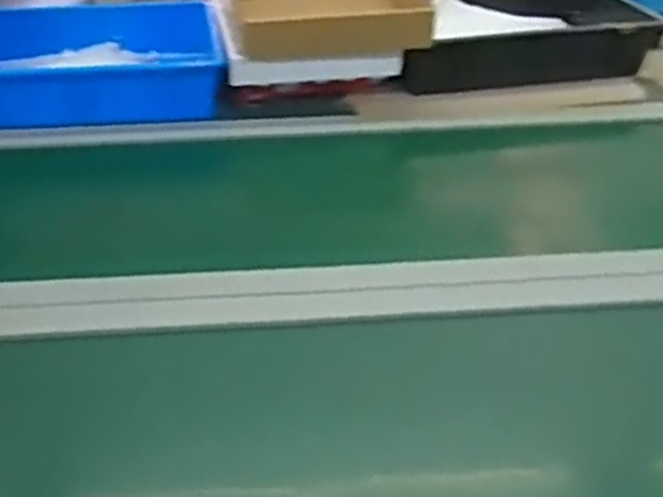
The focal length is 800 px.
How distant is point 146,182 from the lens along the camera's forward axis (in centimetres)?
107.4

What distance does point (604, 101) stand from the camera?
4.146ft

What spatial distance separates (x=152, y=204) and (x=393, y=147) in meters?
0.368

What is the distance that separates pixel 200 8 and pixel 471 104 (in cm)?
44.9

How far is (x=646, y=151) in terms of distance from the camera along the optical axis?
131.0 centimetres

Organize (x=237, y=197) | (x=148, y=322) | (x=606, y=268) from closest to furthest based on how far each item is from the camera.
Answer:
(x=148, y=322)
(x=606, y=268)
(x=237, y=197)

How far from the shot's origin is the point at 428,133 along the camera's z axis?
3.997 ft

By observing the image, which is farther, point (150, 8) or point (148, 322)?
point (150, 8)

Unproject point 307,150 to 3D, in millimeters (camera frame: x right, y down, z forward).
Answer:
(-37, -139, 1118)

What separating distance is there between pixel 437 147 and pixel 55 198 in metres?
0.571

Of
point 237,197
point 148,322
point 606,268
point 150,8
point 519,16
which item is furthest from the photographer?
point 519,16

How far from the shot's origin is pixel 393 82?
118.5 cm

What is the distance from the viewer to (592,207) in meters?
1.360

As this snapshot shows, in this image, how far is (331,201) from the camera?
46.89 inches

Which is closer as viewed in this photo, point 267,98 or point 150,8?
point 267,98

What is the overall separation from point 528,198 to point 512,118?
6.00 inches

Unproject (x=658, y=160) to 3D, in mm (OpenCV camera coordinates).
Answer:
(498, -143, 1319)

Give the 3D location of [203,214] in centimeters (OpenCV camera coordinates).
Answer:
(-17.9, -4.9, 109.4)

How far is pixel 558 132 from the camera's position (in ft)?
4.185

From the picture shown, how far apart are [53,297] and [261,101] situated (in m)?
0.464

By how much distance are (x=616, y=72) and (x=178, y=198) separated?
0.703m

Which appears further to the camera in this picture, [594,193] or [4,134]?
[594,193]

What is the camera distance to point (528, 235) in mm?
1371
